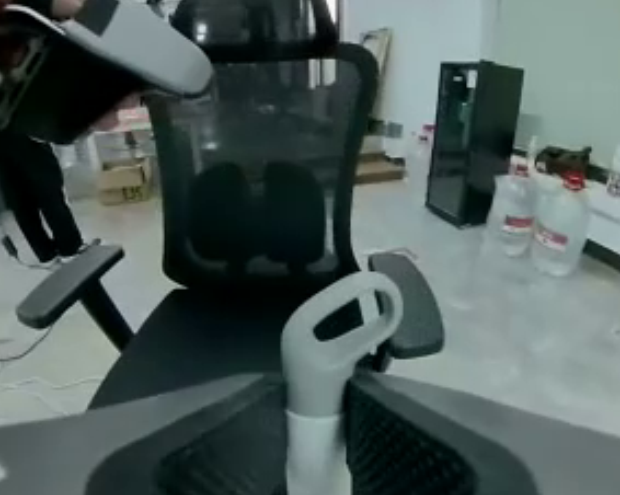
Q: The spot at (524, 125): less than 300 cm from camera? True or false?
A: True.
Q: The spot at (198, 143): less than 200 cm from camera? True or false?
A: True.
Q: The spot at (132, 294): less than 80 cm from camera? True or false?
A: False.
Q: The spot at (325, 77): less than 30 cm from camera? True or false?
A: False.
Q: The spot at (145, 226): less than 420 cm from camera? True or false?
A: True.
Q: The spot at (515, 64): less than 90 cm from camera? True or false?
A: False.
